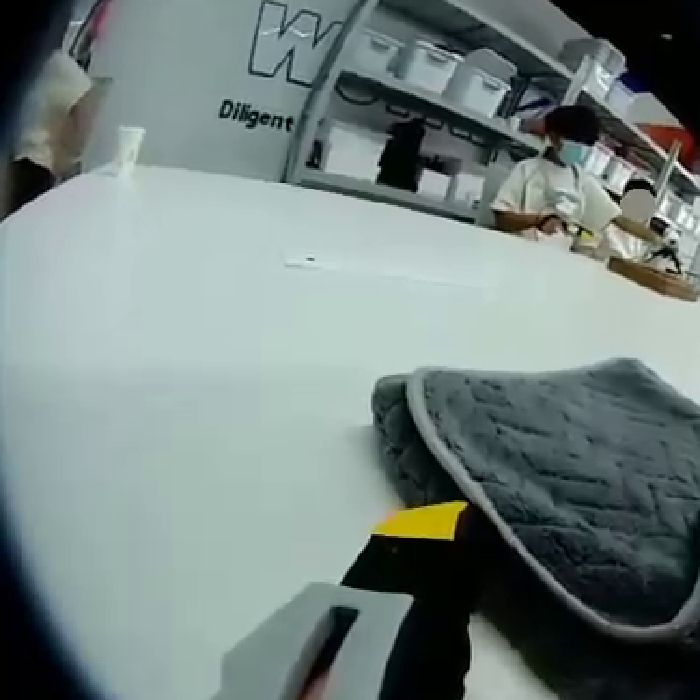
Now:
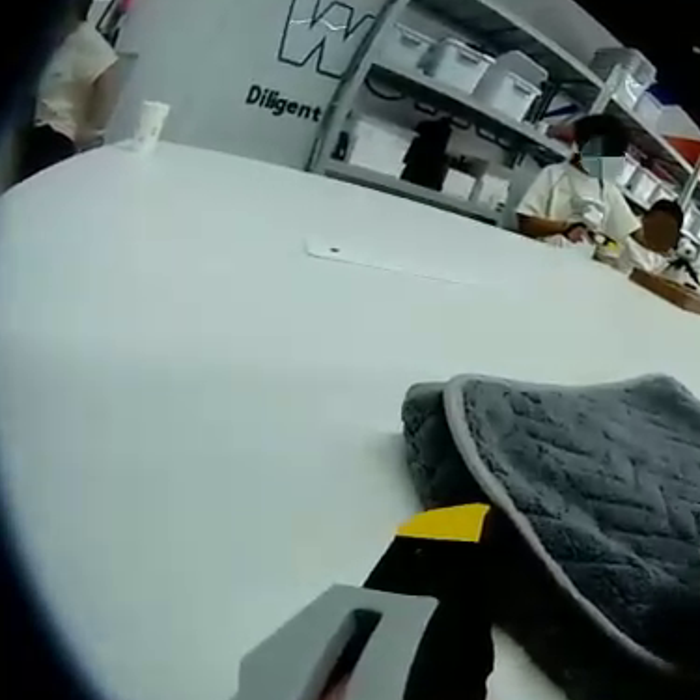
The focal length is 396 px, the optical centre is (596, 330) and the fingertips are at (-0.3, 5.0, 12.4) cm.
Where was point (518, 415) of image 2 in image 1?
[478, 401]
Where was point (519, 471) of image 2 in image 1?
[477, 450]
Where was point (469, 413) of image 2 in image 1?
[429, 399]
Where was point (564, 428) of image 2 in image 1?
[524, 412]
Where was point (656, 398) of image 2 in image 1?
[619, 380]
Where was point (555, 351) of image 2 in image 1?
[524, 342]
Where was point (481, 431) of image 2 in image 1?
[441, 415]
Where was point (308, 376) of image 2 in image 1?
[286, 377]
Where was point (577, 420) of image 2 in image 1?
[538, 404]
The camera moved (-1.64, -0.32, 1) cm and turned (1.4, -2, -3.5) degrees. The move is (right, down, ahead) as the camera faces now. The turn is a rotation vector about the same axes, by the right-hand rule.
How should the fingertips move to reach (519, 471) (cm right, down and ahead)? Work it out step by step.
Match in image 1: (477, 450)
Lens distortion: too large to triangulate
Depth by eye ~ 13.3 cm
Right of the camera ~ -2.7 cm
Down from the camera ~ 5.0 cm
Offset = (right, down, depth) - fingertips = (-2.7, 5.0, 13.3) - (-0.3, 5.0, 12.4) = (-2.4, 0.0, 0.9) cm
Between the fingers? maybe
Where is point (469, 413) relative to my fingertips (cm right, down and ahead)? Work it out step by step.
Match in image 1: (429, 399)
Lens distortion: too large to triangulate
Depth by eye ~ 14.1 cm
Right of the camera ~ -4.8 cm
Down from the camera ~ 3.1 cm
Offset = (right, down, depth) - fingertips = (-4.8, 3.1, 14.1) - (-0.3, 5.0, 12.4) = (-4.5, -1.9, 1.7) cm
Between the fingers? no
